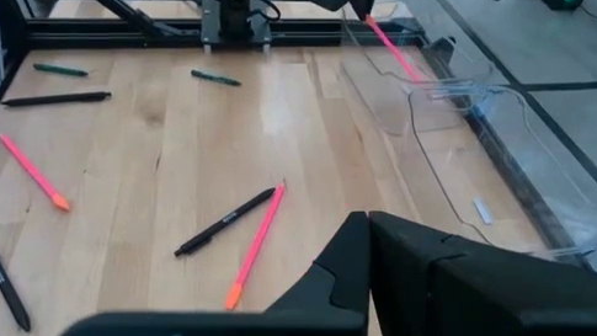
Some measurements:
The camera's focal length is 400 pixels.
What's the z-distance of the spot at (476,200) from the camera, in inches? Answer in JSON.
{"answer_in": 21.1}
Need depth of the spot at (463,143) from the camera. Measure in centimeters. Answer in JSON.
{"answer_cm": 61.5}
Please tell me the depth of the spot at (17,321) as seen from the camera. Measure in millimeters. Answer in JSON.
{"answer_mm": 391}
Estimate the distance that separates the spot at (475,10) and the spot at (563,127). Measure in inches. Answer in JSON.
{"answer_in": 63.2}
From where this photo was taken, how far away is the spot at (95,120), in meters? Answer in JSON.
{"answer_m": 0.598}
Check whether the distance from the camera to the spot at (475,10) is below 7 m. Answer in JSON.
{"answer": true}
